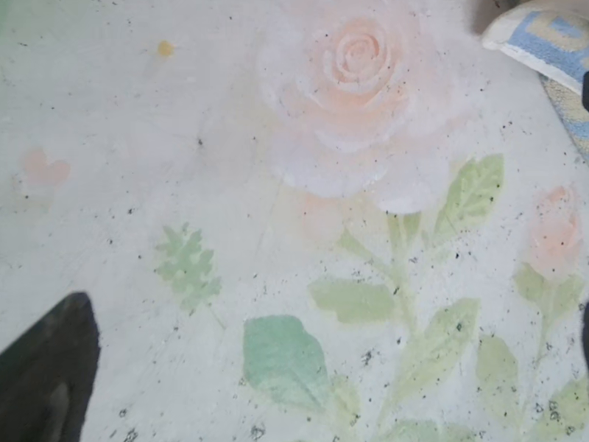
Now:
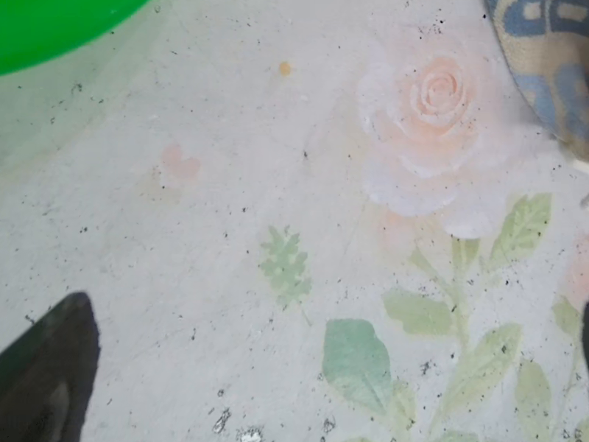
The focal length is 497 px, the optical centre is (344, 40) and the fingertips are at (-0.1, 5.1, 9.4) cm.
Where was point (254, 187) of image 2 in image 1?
[140, 185]
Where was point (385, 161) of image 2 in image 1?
[299, 139]
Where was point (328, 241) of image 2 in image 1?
[237, 234]
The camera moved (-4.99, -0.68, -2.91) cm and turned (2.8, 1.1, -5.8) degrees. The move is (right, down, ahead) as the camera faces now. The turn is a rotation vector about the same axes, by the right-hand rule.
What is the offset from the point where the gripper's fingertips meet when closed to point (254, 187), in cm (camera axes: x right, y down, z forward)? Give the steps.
In image 1: (140, 185)
Lens distortion: small
Corrected for the turn = (140, 185) rotated by (-2.8, -1.1, 5.8) degrees = (110, 191)
Parallax in x = 110 - 254 = -144 px
Pixels from centre = 110 - 344 = -234 px
Depth = (focal length * move right - pixels from centre * move ahead) / parallax = (497 * (-4.99) - (-234) * (-2.91)) / (-144) = (-2480.03 - 680.94) / (-144) = -3160.97 / (-144) = 22.0 cm
Right of the camera: about -3.9 cm
Down from the camera: about 6.0 cm
Offset = (right, down, depth) - fingertips = (-3.9, 6.0, 22.0) - (-0.1, 5.1, 9.4) = (-3.8, 0.9, 12.6) cm
If I closed now, would that point be between the fingertips? no
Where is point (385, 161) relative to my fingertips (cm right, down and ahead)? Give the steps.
In image 1: (299, 139)
Lens distortion: small
Corrected for the turn = (299, 139) rotated by (-2.8, -1.1, 5.8) degrees = (278, 159)
Parallax in x = 278 - 385 = -107 px
Pixels from centre = 278 - 344 = -66 px
Depth = (focal length * move right - pixels from centre * move ahead) / parallax = (497 * (-4.99) - (-66) * (-2.91)) / (-107) = (-2480.03 - 192.06) / (-107) = -2672.09 / (-107) = 25.0 cm
Right of the camera: about 2.1 cm
Down from the camera: about 5.7 cm
Offset = (right, down, depth) - fingertips = (2.1, 5.7, 25.0) - (-0.1, 5.1, 9.4) = (2.2, 0.6, 15.6) cm
If I closed now, would that point be between the fingertips? no
